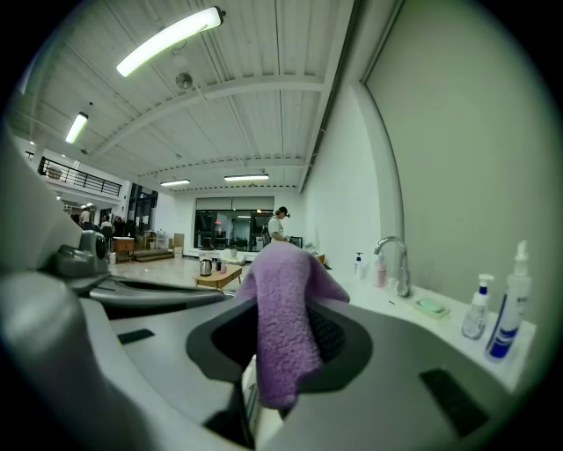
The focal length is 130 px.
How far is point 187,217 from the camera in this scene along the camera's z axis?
4302 mm

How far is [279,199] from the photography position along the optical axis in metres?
4.376

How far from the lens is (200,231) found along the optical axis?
4.343 meters

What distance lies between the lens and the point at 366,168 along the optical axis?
843 millimetres

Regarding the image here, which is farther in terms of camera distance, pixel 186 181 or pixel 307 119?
pixel 186 181

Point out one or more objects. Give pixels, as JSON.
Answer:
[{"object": "purple cloth", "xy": [283, 299]}]

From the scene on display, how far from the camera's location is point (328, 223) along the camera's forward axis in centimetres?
176.8

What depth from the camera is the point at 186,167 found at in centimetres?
302.5

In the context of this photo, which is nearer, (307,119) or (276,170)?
(307,119)

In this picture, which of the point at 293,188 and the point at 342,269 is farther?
the point at 293,188

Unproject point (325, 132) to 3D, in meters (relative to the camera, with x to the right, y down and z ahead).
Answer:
(0.672, -1.512, 1.799)

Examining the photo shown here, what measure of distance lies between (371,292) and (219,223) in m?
4.669

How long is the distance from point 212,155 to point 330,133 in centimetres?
263.1

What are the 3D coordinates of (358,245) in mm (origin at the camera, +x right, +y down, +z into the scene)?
(590, 136, 966)

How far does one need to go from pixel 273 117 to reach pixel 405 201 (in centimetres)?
214.5

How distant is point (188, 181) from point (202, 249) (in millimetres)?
2383

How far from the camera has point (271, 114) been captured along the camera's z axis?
1.687 m

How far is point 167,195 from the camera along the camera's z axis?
13.955ft
